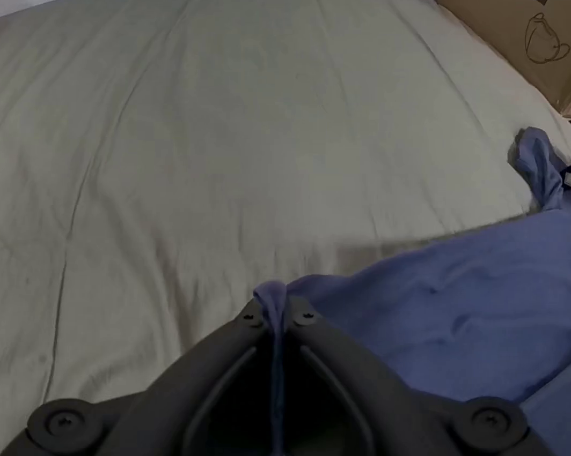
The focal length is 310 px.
Work out how far the spot at (64, 149) is from the camera's viewpoint. -> The spot at (64, 149) lies at roughly 26.0 cm from the camera.
Along the viewing direction, how far away is the spot at (139, 283)? -> From the lens, the spot at (139, 283) is about 21.4 cm away.
Let me know the depth of the spot at (385, 118). -> From the viewpoint of this photo, the spot at (385, 118) is 34.8 cm away.
Let me know the depth of the spot at (50, 69). -> From the viewpoint of this photo, the spot at (50, 69) is 32.3 cm away.
What distance is the spot at (211, 49) from the camera at? -> The spot at (211, 49) has a depth from the camera of 37.9 cm.
Which is the more distant of the spot at (348, 52) and the spot at (100, 262)? -> Comparing how far the spot at (348, 52) and the spot at (100, 262) are from the camera, the farther is the spot at (348, 52).
Please compute the straight-line distance between the spot at (385, 118) and the spot at (64, 149). -> Between the spot at (385, 118) and the spot at (64, 149), the distance is 37.6 cm.
